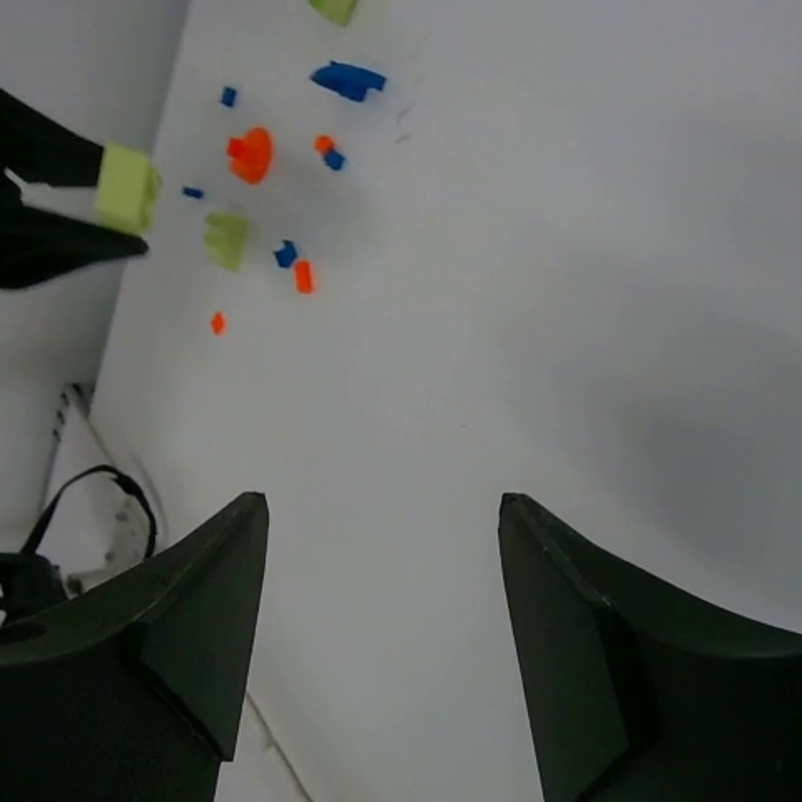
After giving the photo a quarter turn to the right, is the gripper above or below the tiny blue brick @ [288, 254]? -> Below
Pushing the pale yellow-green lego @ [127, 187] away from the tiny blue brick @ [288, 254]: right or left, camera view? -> Left
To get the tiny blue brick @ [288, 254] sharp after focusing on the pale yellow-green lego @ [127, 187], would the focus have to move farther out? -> Yes
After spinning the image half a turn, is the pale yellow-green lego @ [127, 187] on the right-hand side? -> Yes
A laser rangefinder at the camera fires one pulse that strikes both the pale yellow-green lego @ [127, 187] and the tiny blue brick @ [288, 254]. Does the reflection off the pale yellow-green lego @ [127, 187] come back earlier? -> Yes
